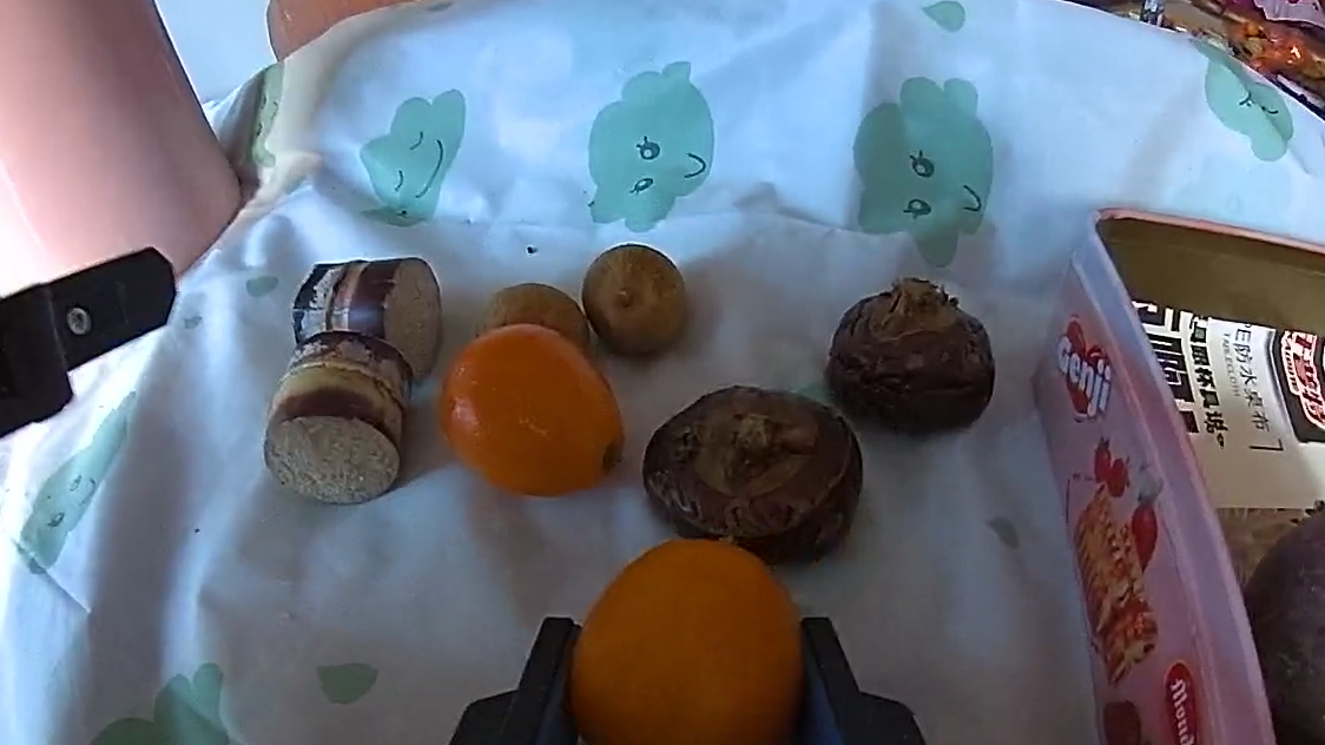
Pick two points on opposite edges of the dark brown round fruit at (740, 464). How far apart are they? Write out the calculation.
Real span ≈ 4.3 cm
Endpoints: (651, 437), (858, 501)
Apparent span = √((858 − 651)² + (501 − 437)²) = 217 px
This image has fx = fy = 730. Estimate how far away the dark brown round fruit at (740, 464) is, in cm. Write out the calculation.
Depth = focal length × real span / apparent span = 730 × 4.3 / 217 = 14.5 cm
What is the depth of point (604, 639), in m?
0.103
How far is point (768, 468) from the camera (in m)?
0.132
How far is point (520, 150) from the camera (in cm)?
23.9
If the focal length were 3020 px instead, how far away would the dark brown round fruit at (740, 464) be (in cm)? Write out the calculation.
Depth = focal length × real span / apparent span = 3020 × 4.3 / 217 = 59.8 cm
